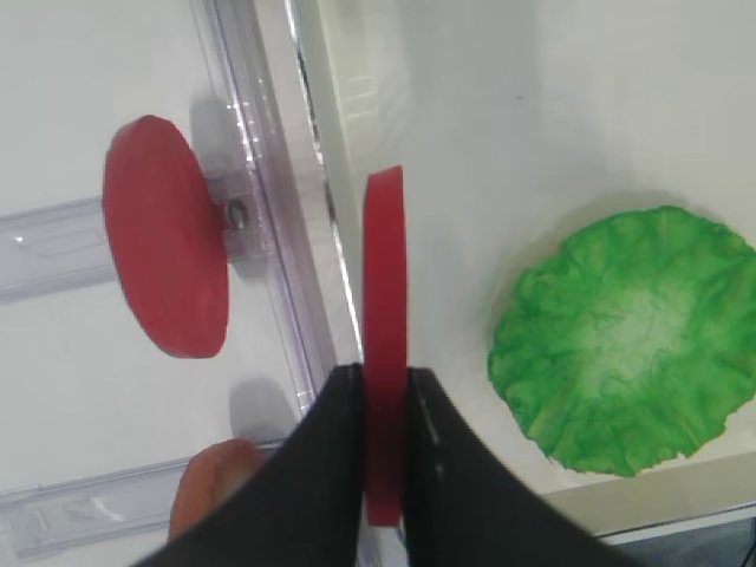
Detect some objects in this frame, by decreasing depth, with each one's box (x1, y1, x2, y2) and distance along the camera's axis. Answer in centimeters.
green cabbage: [488, 207, 756, 476], 24.5 cm
white tray: [298, 0, 756, 533], 23.1 cm

